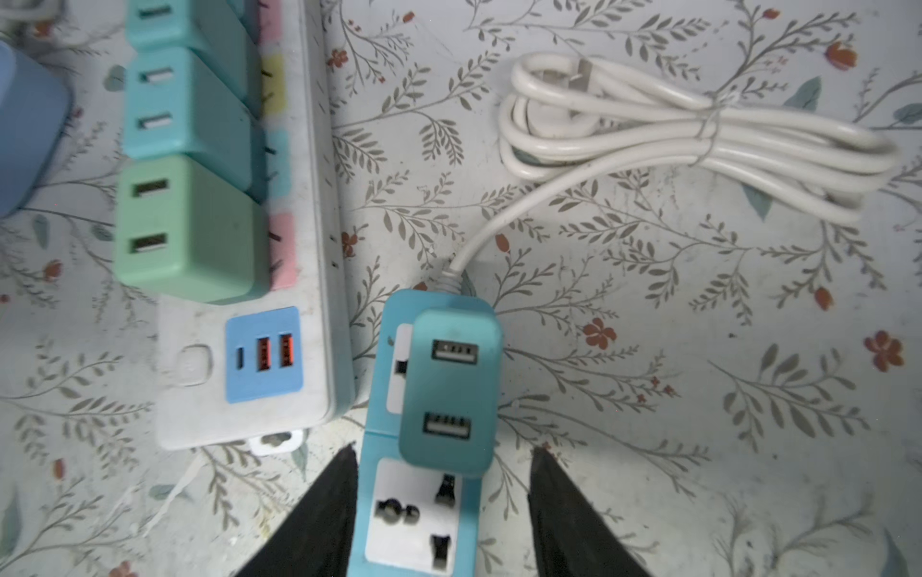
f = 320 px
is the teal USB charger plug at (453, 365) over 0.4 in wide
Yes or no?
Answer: yes
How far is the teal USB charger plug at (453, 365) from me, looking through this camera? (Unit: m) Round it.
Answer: 0.09 m
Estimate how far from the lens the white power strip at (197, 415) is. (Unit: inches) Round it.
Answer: 5 in
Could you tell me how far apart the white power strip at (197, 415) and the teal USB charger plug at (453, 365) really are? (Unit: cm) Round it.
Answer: 12 cm
